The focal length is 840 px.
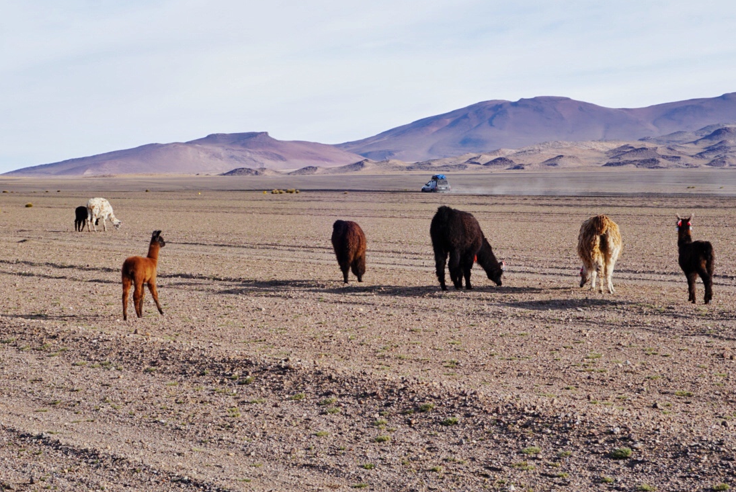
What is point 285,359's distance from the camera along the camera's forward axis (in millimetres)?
11003

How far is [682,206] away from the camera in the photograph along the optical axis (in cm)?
5031

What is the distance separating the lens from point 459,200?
200 ft

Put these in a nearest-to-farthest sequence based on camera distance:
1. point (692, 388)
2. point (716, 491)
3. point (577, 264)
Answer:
1. point (716, 491)
2. point (692, 388)
3. point (577, 264)

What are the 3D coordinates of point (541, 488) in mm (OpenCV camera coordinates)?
(1390, 1944, 6964)

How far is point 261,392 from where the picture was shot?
9707 millimetres

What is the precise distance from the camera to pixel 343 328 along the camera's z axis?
1368 cm

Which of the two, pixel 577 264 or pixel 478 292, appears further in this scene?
pixel 577 264

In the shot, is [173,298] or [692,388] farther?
[173,298]

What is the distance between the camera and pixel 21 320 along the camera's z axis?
1387 cm

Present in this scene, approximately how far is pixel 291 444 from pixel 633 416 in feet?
11.3

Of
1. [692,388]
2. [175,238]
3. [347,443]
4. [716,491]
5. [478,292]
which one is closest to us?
[716,491]

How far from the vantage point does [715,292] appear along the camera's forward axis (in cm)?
1773

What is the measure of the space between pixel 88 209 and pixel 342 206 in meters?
23.4

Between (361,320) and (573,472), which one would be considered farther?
(361,320)

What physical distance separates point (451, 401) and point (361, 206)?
48.4 metres

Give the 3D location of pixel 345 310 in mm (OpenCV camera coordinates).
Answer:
(-423, 1170, 15514)

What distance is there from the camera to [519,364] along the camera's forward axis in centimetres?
1113

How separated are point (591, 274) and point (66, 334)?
10449mm

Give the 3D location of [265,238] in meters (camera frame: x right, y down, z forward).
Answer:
(-3.91, -0.30, 32.15)

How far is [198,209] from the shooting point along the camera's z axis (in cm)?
5648

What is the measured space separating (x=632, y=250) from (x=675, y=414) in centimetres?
1834

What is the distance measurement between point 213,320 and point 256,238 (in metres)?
17.8
